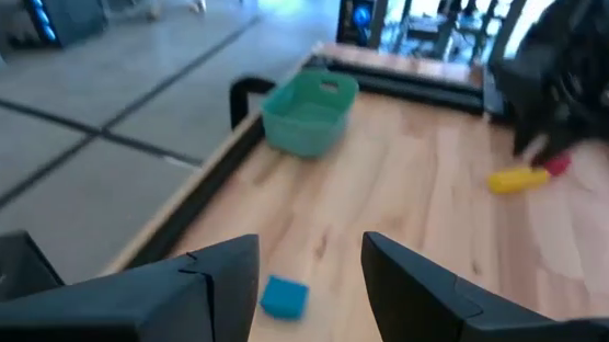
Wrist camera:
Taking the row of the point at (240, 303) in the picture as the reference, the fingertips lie above it.
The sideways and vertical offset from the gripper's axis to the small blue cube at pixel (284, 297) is 0.5 centimetres left and 14.5 centimetres down.
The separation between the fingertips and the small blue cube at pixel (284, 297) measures 22.3 centimetres.
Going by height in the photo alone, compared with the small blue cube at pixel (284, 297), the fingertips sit higher.
